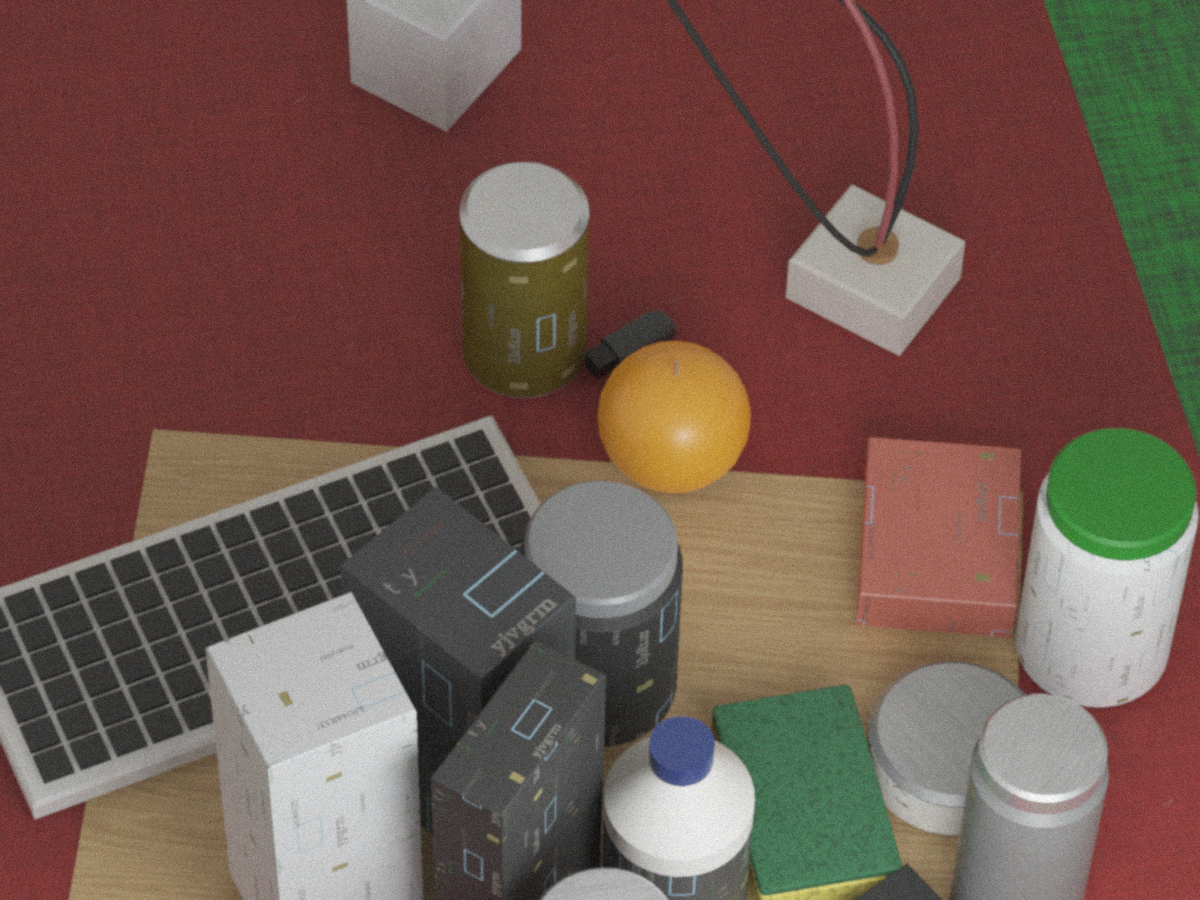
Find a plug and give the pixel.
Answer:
[628,342]

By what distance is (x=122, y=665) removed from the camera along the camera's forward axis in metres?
2.108

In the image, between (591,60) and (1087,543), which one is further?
(591,60)

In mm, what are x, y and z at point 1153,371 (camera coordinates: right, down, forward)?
(294, -42, 2251)

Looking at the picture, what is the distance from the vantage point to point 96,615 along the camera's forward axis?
2.126 meters

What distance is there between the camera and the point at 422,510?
6.467ft

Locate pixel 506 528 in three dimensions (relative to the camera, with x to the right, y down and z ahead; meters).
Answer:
(-0.048, 0.040, 2.162)

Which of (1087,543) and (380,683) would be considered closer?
(380,683)

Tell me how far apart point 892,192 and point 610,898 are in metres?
0.482

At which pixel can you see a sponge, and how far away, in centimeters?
(810, 795), 204.7 centimeters

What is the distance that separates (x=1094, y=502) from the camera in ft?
6.637

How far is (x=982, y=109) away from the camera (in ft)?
7.741

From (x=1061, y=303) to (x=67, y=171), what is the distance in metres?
0.548

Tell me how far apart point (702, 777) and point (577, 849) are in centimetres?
9.1

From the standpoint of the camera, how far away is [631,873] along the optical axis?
190.6cm

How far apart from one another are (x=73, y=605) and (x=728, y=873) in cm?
38.1

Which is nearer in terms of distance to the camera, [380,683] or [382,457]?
[380,683]

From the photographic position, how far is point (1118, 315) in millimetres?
2273

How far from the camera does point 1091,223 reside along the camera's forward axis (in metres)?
2.311
